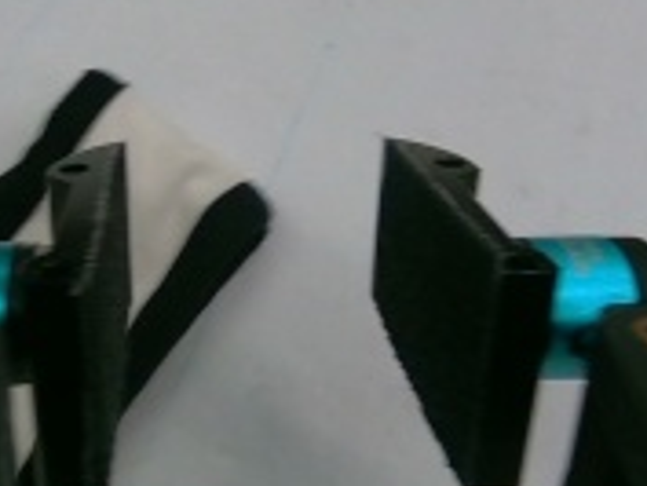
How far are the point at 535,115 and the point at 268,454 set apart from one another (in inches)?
3.94

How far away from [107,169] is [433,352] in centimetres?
4.6

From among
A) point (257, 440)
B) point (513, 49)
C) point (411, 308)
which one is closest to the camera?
point (411, 308)

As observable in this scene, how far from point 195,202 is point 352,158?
1.45 inches

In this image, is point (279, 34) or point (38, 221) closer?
point (38, 221)

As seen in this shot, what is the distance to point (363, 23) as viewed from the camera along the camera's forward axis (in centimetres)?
20.1

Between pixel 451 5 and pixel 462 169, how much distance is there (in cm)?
11.6

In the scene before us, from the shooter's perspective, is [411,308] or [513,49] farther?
[513,49]

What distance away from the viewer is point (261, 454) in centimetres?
14.8

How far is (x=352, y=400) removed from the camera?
0.155 meters

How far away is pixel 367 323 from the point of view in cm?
16.3

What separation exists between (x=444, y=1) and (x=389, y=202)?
0.107m

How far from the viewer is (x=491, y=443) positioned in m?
0.090

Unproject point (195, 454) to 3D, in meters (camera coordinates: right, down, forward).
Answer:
(-0.024, 0.039, 0.146)

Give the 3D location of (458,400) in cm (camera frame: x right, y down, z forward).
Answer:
(1.5, 1.8, 9.4)

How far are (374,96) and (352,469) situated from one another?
86mm

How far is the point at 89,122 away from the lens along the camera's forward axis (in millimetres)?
178

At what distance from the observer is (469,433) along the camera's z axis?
0.091m

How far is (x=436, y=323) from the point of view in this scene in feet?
0.325

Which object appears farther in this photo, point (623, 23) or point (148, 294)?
point (623, 23)

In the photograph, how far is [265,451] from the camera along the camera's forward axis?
5.84 inches

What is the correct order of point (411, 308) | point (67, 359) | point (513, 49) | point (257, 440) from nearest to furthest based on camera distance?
point (67, 359)
point (411, 308)
point (257, 440)
point (513, 49)

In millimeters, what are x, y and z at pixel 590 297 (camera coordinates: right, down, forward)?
(26, 5, 86)
